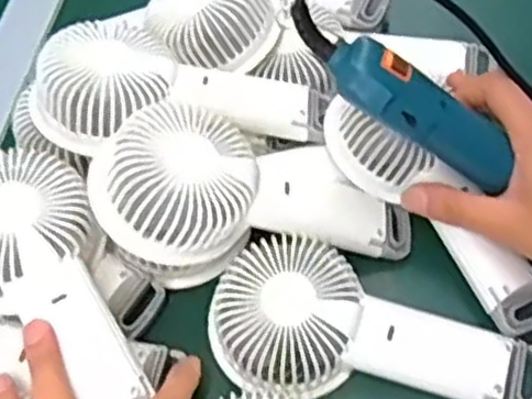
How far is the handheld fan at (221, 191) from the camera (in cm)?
45.0
